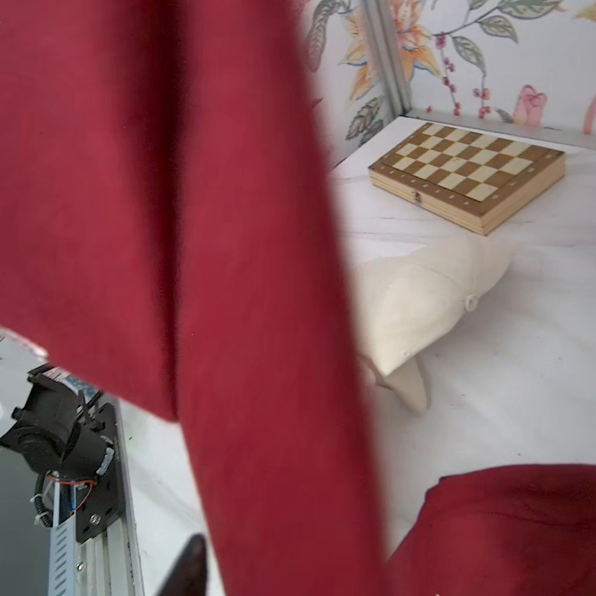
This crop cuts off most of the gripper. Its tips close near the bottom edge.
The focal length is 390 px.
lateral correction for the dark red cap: right 14 centimetres
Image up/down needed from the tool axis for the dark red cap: down
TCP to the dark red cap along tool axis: 5 centimetres
